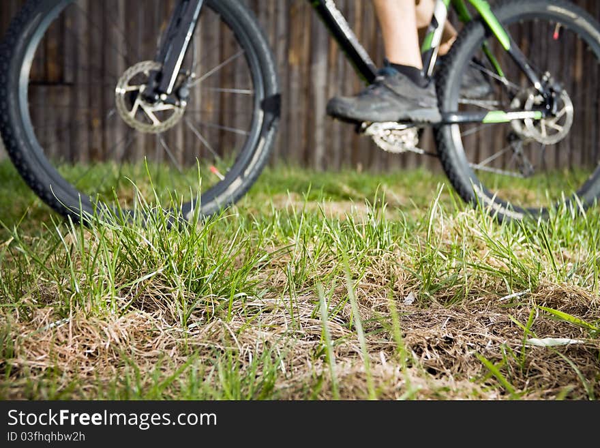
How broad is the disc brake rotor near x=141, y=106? 0.6 feet
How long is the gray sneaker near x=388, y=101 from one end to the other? 0.9 feet
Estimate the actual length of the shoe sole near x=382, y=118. 0.9 feet
